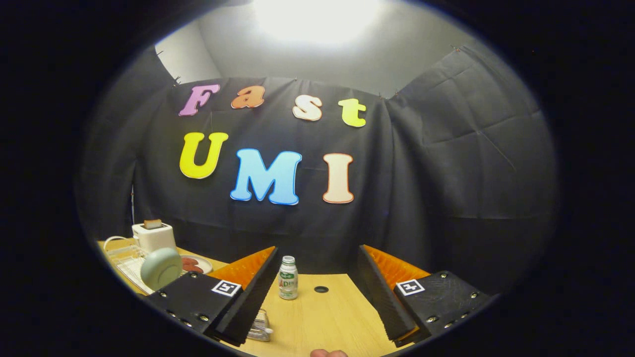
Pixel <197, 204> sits 0.651m from the camera.
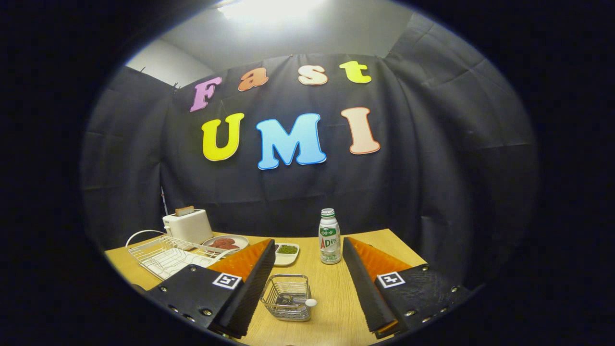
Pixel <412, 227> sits 0.673m from the camera.
